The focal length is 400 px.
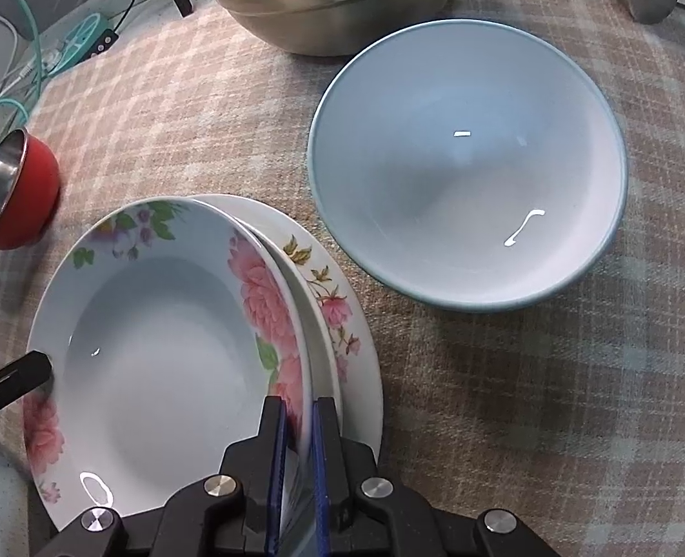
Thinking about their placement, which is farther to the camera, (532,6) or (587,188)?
(532,6)

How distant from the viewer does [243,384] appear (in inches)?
5.94

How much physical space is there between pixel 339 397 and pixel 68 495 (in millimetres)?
157

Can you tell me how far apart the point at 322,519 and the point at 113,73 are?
0.403m

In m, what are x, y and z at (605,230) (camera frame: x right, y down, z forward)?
(0.080, -0.015, 0.100)

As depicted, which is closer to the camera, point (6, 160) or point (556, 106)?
point (556, 106)

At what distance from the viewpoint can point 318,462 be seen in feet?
0.288

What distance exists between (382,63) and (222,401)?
150 mm

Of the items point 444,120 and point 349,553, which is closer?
point 349,553

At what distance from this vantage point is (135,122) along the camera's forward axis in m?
0.258

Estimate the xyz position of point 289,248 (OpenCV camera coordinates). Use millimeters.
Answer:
(-22, -13, 163)

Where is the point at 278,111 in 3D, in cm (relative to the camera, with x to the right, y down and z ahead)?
(-3.5, -9.7, 21.5)

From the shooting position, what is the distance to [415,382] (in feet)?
0.528

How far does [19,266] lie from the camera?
275 millimetres

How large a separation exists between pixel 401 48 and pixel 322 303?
0.347 ft

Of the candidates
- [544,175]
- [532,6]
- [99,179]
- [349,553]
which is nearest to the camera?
[349,553]

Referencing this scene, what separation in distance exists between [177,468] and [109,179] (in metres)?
0.209

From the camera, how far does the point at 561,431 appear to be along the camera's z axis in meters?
0.138

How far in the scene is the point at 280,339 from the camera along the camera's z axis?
5.22 inches

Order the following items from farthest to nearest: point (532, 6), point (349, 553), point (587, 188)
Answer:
point (532, 6) > point (587, 188) > point (349, 553)

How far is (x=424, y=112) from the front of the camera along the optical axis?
149 mm

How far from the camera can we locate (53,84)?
0.338 meters

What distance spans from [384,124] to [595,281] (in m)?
0.111
